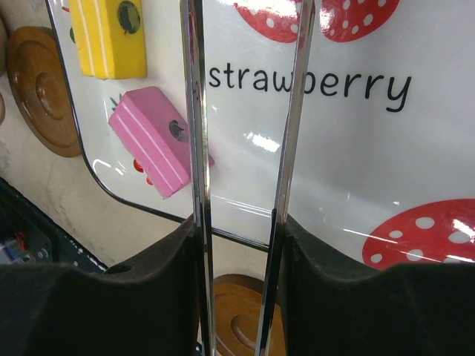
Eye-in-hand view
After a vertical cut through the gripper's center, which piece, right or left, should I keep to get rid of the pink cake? Right.
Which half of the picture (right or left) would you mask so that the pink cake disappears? Left.
